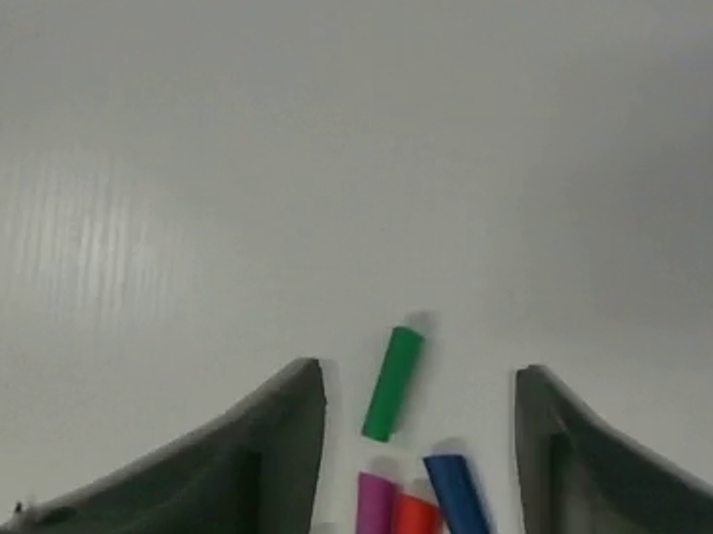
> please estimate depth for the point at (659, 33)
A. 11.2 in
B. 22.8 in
A
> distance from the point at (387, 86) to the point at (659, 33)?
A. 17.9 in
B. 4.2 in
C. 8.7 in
B
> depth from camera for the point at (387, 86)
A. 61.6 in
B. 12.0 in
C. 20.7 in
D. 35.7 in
B
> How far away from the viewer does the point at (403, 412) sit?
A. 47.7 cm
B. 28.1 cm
B
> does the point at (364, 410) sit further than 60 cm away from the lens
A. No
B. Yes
A
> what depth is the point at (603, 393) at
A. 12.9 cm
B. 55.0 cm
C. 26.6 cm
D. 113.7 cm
C
